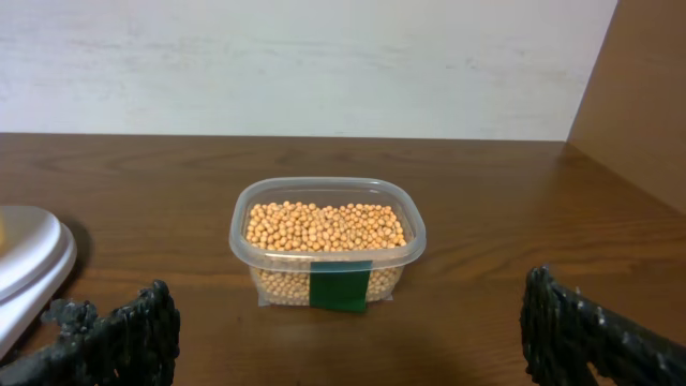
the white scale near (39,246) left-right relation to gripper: left
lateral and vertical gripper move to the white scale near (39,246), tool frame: left by 25.4 centimetres, down by 9.1 centimetres
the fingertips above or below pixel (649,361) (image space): above
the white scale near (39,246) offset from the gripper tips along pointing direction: 17.1 centimetres
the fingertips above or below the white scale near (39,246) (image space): below
